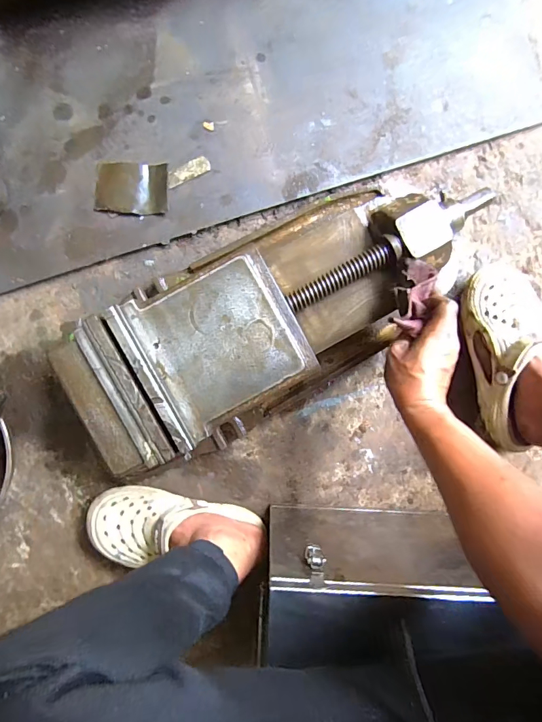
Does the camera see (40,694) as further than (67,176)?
No

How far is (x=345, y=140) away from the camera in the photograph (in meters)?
0.611

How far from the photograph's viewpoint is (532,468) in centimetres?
60.6

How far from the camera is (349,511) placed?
624 millimetres

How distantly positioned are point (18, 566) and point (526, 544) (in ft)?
2.384

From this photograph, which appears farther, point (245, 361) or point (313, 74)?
point (313, 74)

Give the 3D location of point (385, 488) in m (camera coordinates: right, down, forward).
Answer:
(0.183, 0.203, 0.631)

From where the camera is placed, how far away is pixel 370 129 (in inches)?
24.04

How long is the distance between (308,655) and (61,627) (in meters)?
0.227

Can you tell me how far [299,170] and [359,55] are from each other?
0.203 m

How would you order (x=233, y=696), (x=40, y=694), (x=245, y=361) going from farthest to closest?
1. (x=245, y=361)
2. (x=233, y=696)
3. (x=40, y=694)

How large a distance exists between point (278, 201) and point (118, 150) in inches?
10.26

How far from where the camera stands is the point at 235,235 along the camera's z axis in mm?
622

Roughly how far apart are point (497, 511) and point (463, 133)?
588 millimetres

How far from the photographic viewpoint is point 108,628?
0.319 m

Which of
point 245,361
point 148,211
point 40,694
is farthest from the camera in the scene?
point 148,211

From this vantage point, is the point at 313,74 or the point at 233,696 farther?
the point at 313,74

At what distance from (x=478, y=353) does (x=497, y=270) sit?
4.95 inches

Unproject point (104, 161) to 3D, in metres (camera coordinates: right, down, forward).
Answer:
(-0.257, -0.307, 0.609)

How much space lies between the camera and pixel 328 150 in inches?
24.09

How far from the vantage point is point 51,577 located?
64.9 cm

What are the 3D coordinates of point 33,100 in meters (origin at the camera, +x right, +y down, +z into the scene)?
(-0.372, -0.408, 0.618)

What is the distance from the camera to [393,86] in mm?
617
